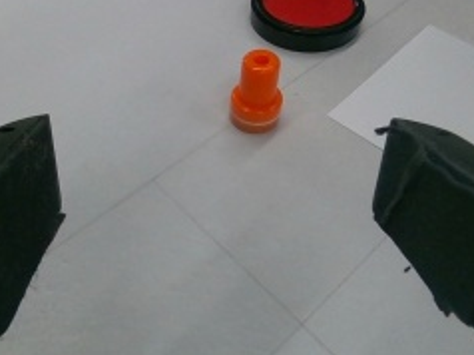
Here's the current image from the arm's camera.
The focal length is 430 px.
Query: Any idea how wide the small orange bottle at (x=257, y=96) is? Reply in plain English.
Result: 2.4 centimeters, roughly.
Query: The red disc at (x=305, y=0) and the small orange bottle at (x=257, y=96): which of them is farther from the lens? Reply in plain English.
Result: The red disc lies farther out.
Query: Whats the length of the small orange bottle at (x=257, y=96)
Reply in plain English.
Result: 3.9 centimeters end to end.
